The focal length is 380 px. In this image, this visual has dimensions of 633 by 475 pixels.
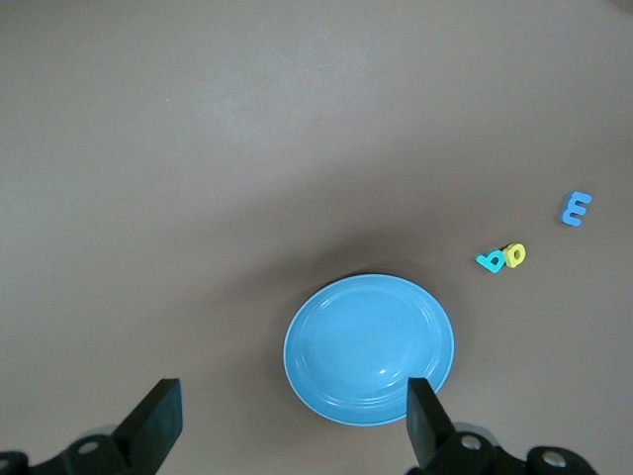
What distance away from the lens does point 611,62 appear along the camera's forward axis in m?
0.390

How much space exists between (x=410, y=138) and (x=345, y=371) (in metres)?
0.282

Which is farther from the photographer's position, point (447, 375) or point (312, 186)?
point (447, 375)

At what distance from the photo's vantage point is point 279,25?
1.210 feet

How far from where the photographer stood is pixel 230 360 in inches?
18.20

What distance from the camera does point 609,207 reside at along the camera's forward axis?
430 mm

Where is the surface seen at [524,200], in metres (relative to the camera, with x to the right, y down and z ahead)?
(0.229, -0.046, 0.425)

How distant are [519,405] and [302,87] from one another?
47.6 centimetres

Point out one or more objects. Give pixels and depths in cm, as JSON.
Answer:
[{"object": "blue plate", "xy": [368, 347], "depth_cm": 46.0}]

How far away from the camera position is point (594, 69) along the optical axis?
391mm

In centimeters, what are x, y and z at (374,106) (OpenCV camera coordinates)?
(5.6, -13.9, 39.2)

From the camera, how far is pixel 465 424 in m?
0.464

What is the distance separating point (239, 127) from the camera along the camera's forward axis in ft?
1.288

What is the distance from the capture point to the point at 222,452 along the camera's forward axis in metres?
0.499

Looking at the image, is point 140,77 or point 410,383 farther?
point 140,77

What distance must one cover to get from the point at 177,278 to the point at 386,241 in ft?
0.785

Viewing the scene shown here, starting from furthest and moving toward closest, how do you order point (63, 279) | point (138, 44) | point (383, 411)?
point (383, 411), point (63, 279), point (138, 44)

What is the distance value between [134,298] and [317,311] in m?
0.211
